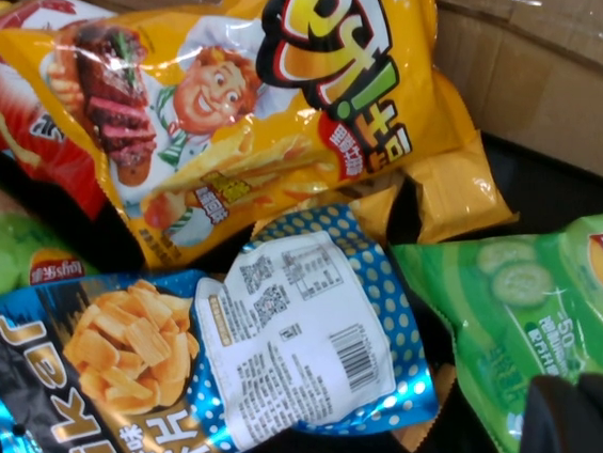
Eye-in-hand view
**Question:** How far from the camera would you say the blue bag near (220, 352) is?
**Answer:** 34 centimeters

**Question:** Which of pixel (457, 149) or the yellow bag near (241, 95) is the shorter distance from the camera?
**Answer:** the yellow bag near (241, 95)

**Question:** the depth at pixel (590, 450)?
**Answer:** 9 centimeters

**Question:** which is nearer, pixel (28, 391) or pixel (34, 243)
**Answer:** pixel (28, 391)

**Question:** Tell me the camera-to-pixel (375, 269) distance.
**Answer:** 34 centimeters

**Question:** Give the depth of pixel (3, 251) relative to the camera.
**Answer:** 38 centimeters

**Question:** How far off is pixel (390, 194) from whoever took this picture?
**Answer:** 41 centimeters

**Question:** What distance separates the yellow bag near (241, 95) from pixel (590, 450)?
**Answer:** 29 centimeters

